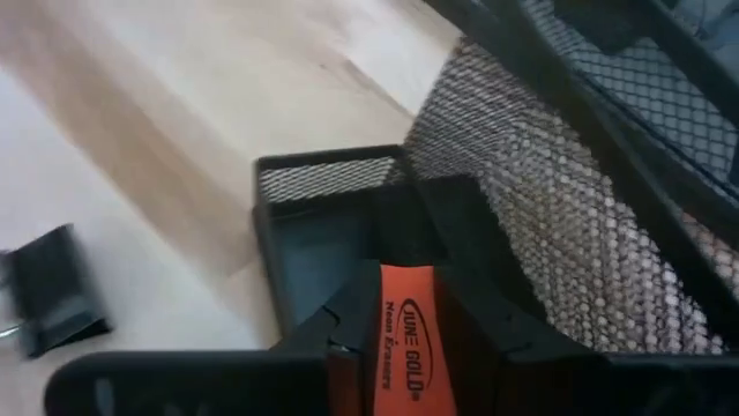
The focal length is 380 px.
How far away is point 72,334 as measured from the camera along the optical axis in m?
0.10

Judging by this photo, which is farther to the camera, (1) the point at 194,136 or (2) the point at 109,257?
(1) the point at 194,136

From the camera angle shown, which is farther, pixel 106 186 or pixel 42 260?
pixel 106 186

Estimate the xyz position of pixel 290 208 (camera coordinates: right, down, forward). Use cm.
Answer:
(-3.2, -0.1, 15.0)

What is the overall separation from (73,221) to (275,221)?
2.66 inches

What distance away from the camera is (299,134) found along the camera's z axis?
17.3 cm

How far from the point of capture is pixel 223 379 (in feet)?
0.12

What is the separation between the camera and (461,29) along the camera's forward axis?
0.841 feet

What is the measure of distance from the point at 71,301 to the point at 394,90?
0.553 feet

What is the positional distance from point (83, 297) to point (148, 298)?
0.065ft

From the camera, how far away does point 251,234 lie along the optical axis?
0.14 metres

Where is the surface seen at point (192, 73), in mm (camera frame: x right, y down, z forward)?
(-83, -64, 173)

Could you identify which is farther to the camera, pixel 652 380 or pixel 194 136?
pixel 194 136

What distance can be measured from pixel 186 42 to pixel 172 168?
0.245 ft

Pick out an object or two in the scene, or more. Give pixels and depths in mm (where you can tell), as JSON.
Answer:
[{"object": "red eraser", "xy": [402, 329]}, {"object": "black clip", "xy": [46, 303], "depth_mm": 102}, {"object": "black mesh organizer", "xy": [554, 198]}]

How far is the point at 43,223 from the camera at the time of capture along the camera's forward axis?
4.89 inches

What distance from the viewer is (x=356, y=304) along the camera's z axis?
0.08 m

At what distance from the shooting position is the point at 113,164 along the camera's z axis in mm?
141
